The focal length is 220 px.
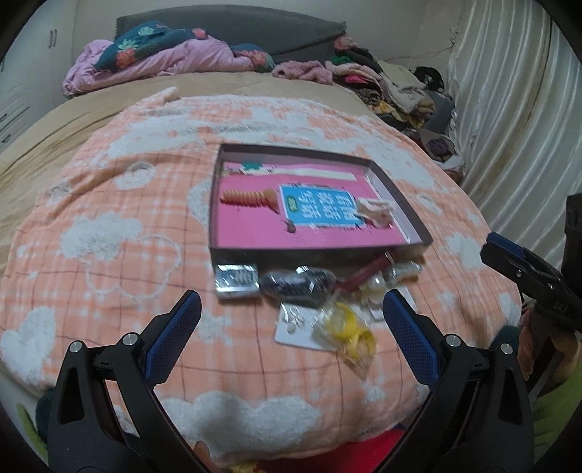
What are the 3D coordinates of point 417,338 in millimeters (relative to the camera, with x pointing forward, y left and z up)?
(71, -51, -43)

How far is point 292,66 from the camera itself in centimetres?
123.3

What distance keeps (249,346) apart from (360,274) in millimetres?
139

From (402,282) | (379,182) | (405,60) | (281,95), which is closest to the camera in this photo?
(402,282)

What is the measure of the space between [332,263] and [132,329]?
23.2cm

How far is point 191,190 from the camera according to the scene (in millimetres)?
305

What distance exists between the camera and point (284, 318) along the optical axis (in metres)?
0.208

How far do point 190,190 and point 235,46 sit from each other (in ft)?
4.892

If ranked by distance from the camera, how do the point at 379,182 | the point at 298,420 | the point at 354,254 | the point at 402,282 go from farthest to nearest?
1. the point at 379,182
2. the point at 402,282
3. the point at 354,254
4. the point at 298,420

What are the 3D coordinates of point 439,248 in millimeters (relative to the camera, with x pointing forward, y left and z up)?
(335, -264, -30)

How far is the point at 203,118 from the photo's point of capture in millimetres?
495

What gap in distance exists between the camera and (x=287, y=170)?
0.388m

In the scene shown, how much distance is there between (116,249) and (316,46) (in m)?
2.179

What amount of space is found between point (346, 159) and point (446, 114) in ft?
6.065

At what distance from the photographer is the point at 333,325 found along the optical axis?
0.196m

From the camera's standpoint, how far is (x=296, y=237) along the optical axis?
28.3 cm

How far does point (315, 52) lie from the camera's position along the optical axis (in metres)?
1.542

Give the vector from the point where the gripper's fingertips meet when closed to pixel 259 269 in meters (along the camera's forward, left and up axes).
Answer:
(0.095, 0.031, -0.003)

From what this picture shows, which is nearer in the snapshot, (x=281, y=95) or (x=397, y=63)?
(x=281, y=95)

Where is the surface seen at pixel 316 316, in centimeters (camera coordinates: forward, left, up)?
(21.5, -2.6, -8.6)

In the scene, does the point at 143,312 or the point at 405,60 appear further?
the point at 405,60

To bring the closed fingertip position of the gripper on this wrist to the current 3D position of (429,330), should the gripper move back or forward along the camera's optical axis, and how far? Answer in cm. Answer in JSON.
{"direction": "back", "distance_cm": 6.0}

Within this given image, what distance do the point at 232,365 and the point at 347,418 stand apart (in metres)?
0.136

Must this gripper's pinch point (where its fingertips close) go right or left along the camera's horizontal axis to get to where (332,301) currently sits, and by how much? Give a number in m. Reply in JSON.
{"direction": "right", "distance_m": 0.041}

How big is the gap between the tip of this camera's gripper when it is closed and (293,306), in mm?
94

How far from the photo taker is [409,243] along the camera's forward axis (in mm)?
264

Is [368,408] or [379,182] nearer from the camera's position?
[368,408]
